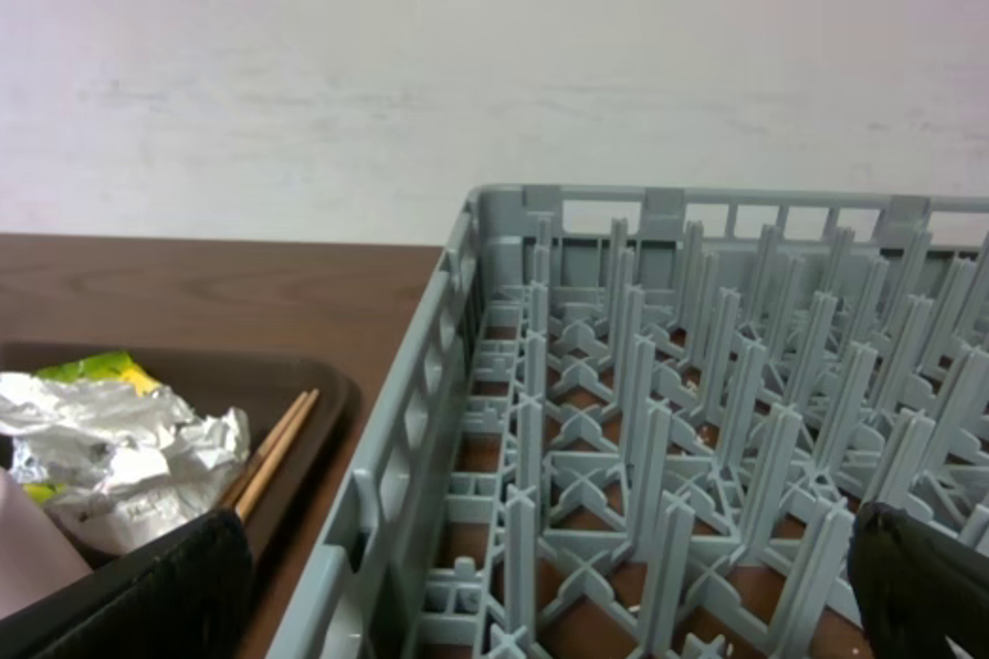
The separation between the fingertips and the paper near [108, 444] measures thirty centimetres.
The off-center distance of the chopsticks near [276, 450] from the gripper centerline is fifteen centimetres left.
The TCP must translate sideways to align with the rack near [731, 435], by ten centimetres right.
